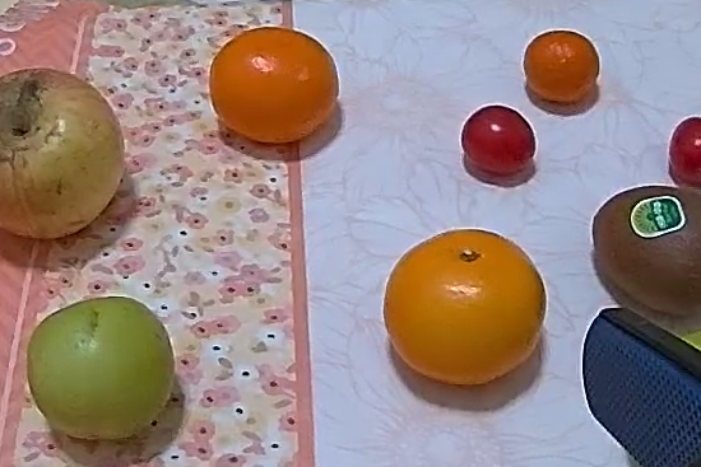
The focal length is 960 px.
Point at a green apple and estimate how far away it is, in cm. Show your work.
Pixel: (100, 359)
Opposite edges: (27, 368), (173, 368)
Size in pixels = 173 − 27 = 146 px
True size ≈ 5.1 cm
Distance = focal length × true size / size in pixels = 960 × 5.1 / 146 = 33.5 cm
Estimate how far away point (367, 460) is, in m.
0.319
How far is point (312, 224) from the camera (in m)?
0.407
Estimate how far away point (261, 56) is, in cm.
43.1
